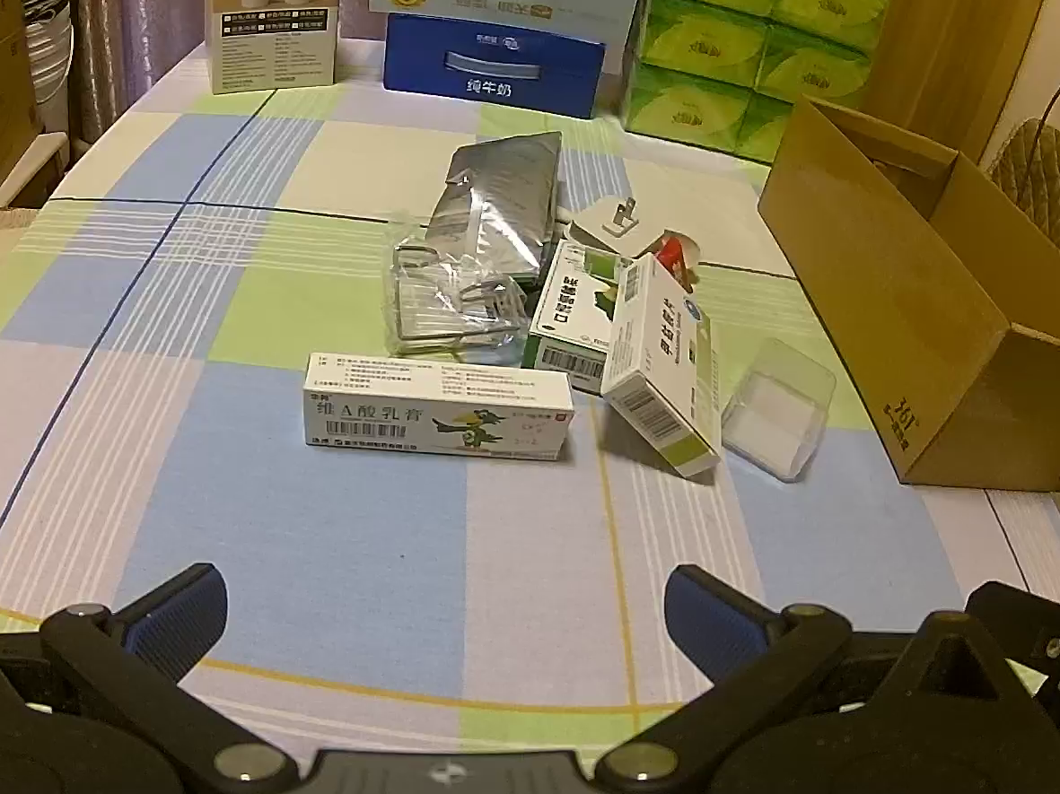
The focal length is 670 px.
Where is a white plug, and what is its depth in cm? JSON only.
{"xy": [610, 217], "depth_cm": 45.2}
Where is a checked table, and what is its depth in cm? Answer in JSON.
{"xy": [31, 410], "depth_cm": 30.9}
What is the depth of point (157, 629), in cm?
10.2
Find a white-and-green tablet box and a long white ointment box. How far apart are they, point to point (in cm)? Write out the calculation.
White-and-green tablet box: at (660, 365), depth: about 31.6 cm
Long white ointment box: at (440, 419), depth: about 30.8 cm
Gap in the image plane: about 11.0 cm
Depth gap = 31.6 - 30.8 = 0.8 cm
Total distance = sqrt(gap in the image plane^2 + depth gap^2) = sqrt(11.0^2 + 0.8^2) = 11.0 cm
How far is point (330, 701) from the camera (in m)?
0.234
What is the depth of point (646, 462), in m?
0.338
